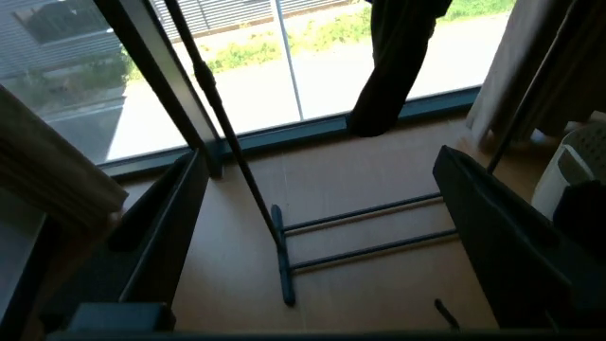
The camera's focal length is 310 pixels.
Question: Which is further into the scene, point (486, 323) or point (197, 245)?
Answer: point (197, 245)

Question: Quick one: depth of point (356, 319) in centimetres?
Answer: 104.9

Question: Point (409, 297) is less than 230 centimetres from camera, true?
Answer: Yes.

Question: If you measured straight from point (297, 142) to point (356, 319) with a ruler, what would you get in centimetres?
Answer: 81.4

